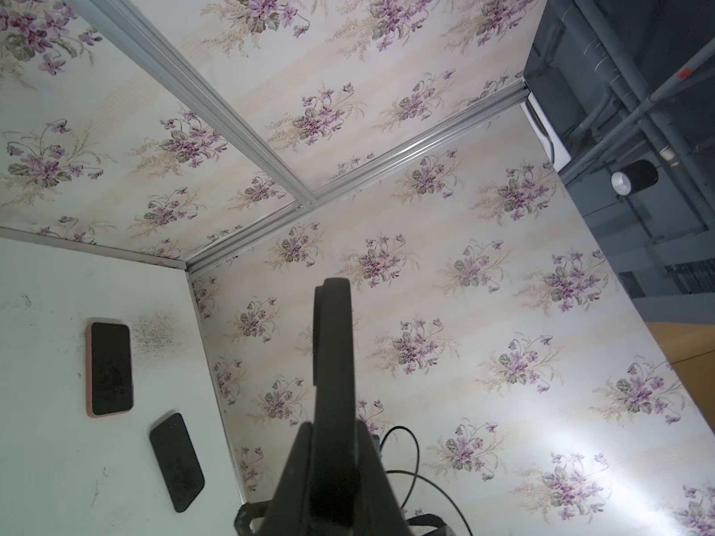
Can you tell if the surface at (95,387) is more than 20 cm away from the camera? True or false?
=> true
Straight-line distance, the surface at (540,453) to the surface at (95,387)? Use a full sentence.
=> From the surface at (540,453) to the surface at (95,387) it is 85.8 cm.
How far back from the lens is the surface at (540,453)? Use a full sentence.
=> In camera coordinates, the surface at (540,453) has a depth of 67.1 cm.
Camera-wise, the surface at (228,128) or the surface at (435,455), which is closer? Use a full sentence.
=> Comparing the surface at (228,128) and the surface at (435,455), the smaller distance from the camera belongs to the surface at (228,128).
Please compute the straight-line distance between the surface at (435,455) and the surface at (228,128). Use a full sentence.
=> The direct distance between the surface at (435,455) and the surface at (228,128) works out to 74.9 cm.
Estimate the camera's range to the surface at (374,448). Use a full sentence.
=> The surface at (374,448) appears at a camera distance of 8.0 cm.
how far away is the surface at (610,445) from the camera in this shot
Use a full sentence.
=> The surface at (610,445) lies at roughly 65.2 cm from the camera.
